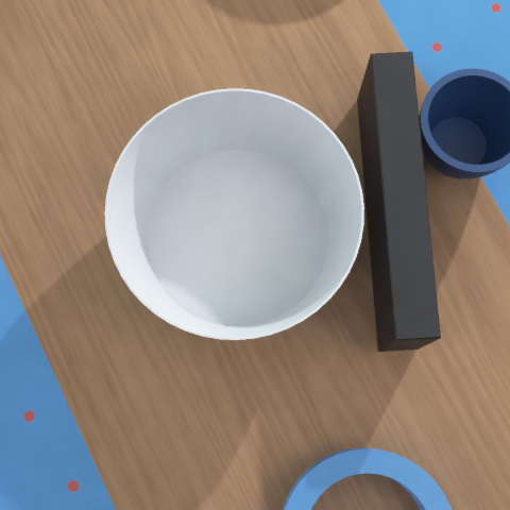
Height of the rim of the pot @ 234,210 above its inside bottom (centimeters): 6.7
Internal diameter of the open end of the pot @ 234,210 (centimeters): 14.7
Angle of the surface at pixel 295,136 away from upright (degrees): 12
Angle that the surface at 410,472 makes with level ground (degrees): 0
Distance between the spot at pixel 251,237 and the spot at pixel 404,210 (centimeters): 11.3
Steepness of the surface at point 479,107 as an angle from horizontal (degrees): 74
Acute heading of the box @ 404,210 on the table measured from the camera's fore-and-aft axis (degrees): 1
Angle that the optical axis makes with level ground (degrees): 78
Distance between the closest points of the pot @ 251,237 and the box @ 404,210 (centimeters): 1.1
